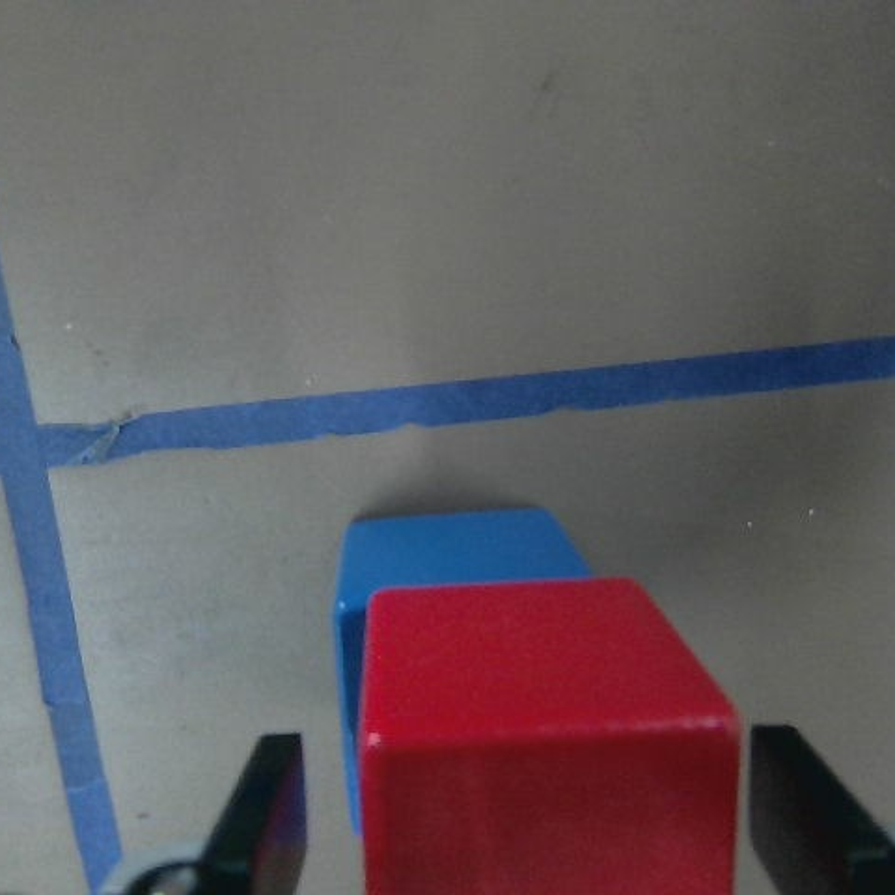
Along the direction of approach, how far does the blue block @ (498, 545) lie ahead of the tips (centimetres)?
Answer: 2 centimeters
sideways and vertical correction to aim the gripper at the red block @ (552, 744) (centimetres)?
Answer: right 0 centimeters, up 3 centimeters
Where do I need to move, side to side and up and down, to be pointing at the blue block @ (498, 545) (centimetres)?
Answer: left 0 centimeters, up 4 centimeters
